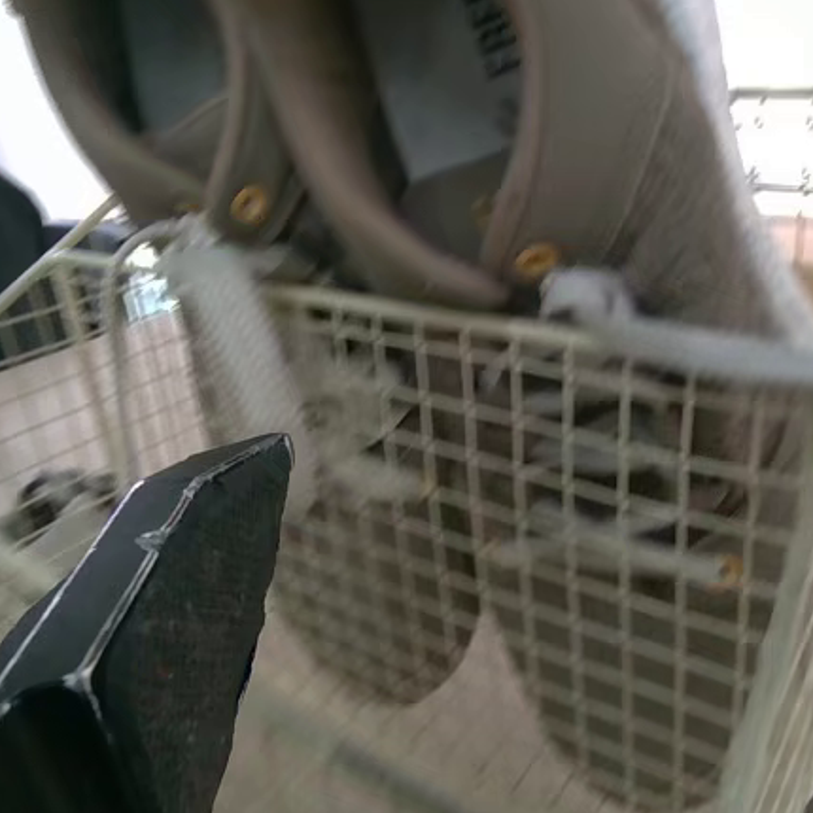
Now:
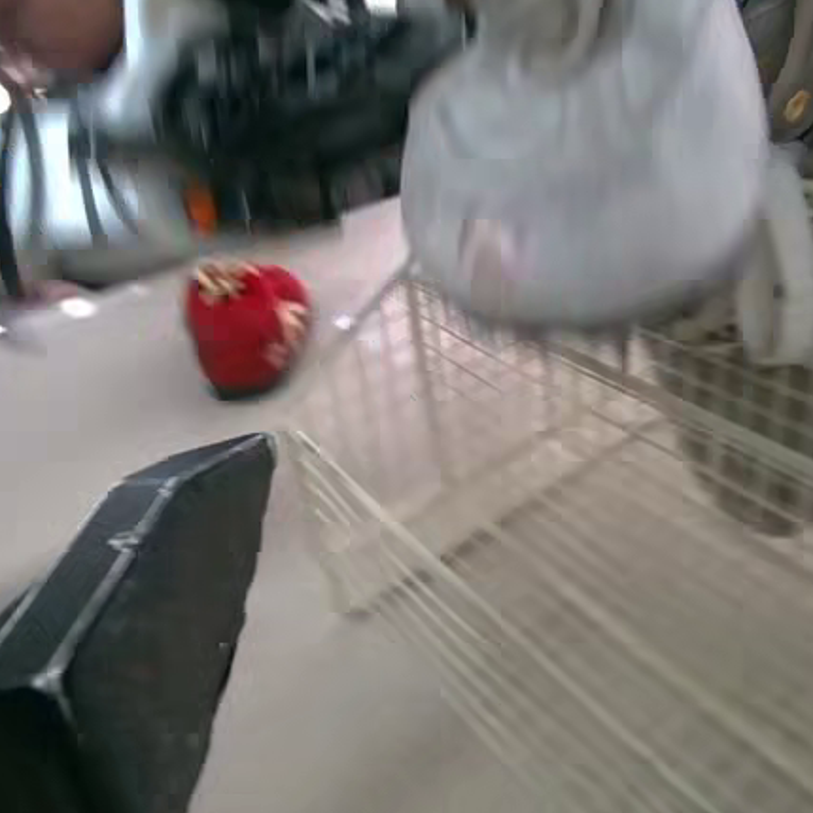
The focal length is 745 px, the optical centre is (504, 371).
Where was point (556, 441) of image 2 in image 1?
hidden
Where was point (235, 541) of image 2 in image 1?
on the gripper
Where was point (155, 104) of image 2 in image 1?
out of view
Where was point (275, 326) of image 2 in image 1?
out of view
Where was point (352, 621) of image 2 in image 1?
out of view
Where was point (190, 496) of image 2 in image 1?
on the gripper
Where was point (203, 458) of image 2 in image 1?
on the gripper
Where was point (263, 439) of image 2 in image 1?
on the gripper
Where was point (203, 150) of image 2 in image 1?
out of view
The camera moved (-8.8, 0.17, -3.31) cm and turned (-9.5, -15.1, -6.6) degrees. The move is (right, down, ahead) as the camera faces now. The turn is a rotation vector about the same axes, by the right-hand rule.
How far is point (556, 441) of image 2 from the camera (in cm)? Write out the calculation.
Match in image 1: hidden, so can't triangulate
Depth: about 41.4 cm
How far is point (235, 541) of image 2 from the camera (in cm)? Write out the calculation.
Match in image 1: it moves with the camera, so can't triangulate
Depth: about 8.5 cm
